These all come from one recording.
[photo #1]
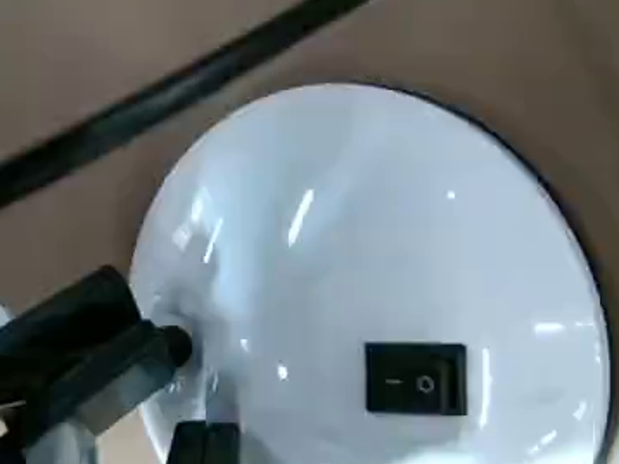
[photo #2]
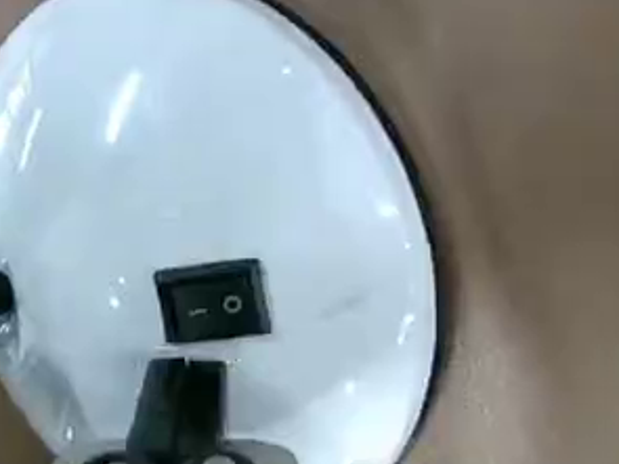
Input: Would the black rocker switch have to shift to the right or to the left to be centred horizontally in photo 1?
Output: left
